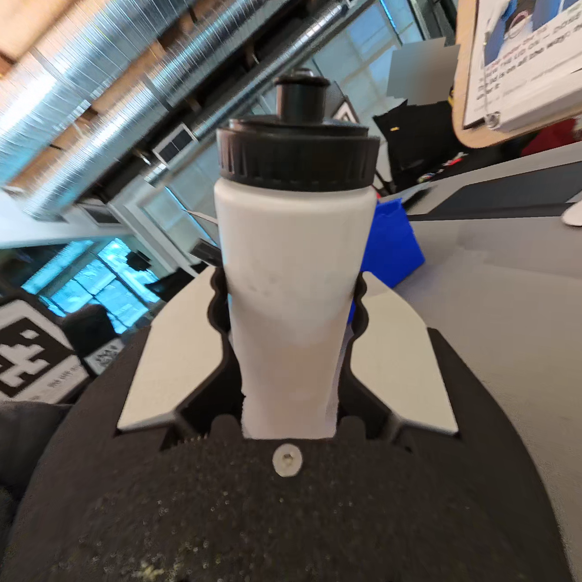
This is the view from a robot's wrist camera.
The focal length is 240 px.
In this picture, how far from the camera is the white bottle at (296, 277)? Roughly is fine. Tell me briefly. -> Its depth is about 10 centimeters.
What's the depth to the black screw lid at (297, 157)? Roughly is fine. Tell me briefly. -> The black screw lid at (297, 157) sits about 8 centimeters away.
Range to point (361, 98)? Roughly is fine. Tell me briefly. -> Somewhere near 473 centimeters.
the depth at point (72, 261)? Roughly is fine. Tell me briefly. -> 425 centimeters or so.
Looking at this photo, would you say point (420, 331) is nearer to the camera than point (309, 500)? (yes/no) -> No.
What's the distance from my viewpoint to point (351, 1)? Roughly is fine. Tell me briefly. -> That's 363 centimeters.
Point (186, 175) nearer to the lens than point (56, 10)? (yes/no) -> No.
